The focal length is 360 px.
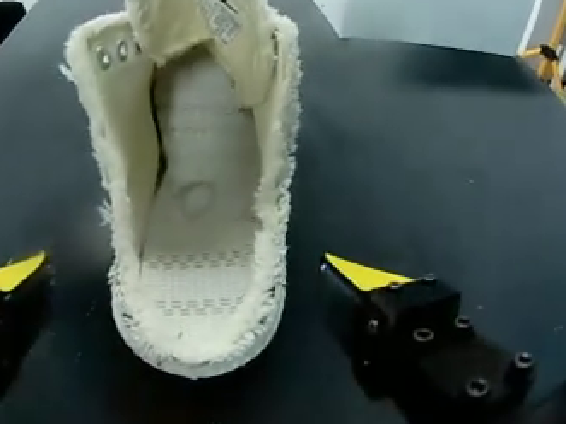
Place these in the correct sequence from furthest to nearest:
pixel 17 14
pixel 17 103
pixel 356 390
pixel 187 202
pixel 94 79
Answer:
pixel 17 14 > pixel 17 103 > pixel 187 202 > pixel 356 390 > pixel 94 79

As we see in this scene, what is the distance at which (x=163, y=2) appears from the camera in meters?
0.137

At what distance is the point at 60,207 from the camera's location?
7.09 inches

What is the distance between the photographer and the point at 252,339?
119mm

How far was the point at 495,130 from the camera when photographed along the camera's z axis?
289mm

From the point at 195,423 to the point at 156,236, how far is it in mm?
94

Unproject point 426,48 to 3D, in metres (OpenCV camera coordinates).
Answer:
(0.175, -0.171, 0.360)

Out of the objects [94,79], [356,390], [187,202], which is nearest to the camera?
[94,79]

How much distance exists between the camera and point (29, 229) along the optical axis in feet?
0.549

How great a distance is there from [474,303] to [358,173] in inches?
4.51

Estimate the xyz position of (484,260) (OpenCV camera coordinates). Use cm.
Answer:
(13.3, 3.7, 20.7)

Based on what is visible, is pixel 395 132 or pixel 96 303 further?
pixel 395 132

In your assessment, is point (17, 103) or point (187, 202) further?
point (17, 103)

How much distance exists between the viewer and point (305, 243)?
197 millimetres

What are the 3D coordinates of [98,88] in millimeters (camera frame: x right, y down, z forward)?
(-74, -49, 126)

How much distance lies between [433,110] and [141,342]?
285mm

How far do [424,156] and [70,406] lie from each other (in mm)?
265

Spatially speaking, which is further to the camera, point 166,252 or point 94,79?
point 166,252

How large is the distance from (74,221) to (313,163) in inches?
5.95

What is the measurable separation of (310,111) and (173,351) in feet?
0.666

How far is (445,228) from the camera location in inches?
8.57

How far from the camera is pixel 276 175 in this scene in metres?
0.135

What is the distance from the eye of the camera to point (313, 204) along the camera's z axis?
0.703ft
